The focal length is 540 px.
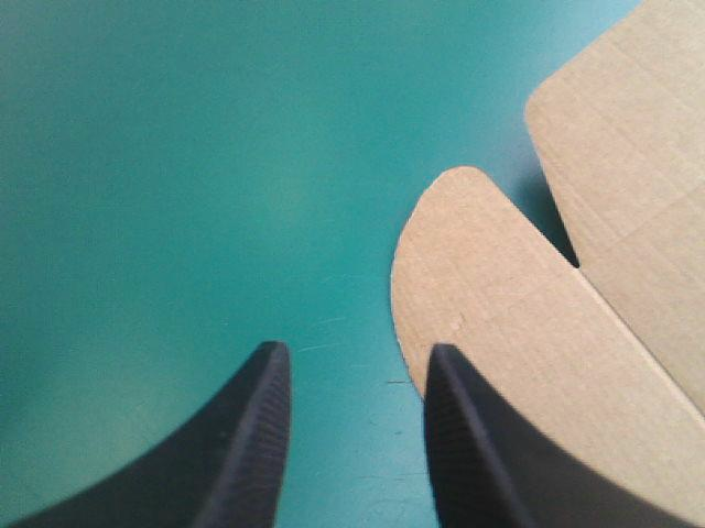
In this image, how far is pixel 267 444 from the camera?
9.5cm

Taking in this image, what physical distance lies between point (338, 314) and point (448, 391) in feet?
0.639

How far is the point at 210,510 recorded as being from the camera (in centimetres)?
6.1

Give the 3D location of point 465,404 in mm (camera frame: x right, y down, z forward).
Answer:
(19, 28, 91)

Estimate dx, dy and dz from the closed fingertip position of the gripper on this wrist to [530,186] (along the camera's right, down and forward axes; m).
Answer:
(0.101, -0.062, 0.191)

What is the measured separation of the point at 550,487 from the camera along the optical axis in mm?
69

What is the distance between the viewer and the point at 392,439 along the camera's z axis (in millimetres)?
257

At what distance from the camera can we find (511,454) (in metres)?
0.077

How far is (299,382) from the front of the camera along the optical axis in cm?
27.6

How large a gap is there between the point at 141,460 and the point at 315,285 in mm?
225

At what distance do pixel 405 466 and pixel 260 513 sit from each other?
0.174 metres

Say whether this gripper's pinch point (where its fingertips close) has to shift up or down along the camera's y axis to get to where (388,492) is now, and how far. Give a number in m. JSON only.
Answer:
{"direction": "down", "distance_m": 0.082}

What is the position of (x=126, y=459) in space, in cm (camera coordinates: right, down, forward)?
(-11.0, 10.8, 26.8)

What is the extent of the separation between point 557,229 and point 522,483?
24.6 centimetres

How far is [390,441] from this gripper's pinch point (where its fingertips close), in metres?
0.149

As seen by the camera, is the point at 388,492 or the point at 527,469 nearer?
the point at 527,469

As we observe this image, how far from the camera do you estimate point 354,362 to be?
0.908 feet

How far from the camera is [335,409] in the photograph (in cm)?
26.7

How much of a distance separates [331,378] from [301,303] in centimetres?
4.5

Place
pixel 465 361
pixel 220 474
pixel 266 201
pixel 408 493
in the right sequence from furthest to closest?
pixel 266 201
pixel 408 493
pixel 465 361
pixel 220 474

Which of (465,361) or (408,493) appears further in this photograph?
(408,493)

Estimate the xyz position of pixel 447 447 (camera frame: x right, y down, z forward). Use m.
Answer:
(0.017, 0.037, 0.098)

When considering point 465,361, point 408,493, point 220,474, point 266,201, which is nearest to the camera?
point 220,474

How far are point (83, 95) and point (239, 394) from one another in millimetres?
375

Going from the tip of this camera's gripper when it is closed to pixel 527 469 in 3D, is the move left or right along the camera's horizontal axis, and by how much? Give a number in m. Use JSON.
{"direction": "right", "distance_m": 0.022}

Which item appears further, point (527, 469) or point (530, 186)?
point (530, 186)

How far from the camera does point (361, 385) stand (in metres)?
0.271
